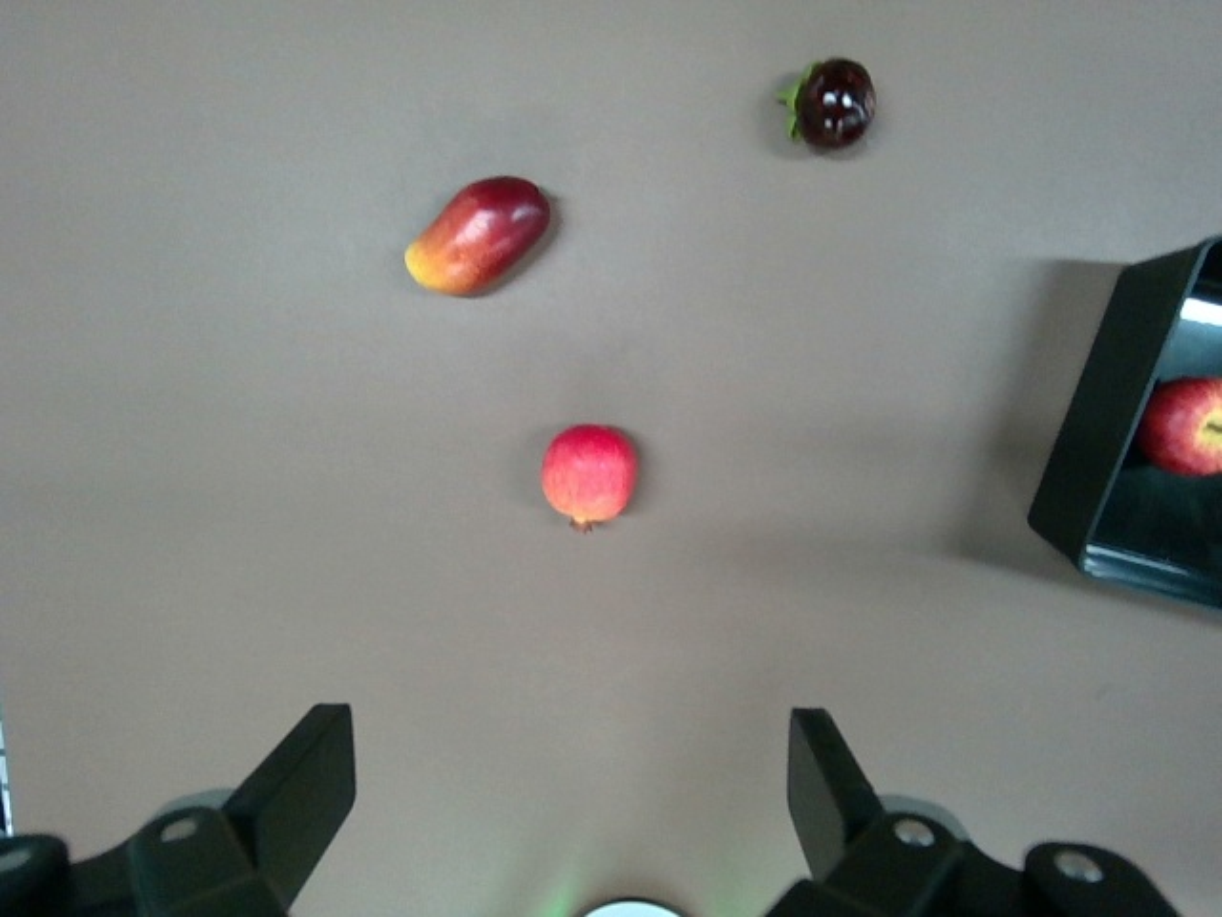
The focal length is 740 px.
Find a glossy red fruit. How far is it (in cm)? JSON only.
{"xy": [482, 234], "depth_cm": 55.5}
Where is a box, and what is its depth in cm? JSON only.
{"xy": [1135, 524], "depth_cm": 61.0}
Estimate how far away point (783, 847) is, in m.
0.693
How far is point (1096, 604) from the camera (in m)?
0.625
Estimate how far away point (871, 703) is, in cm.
65.8
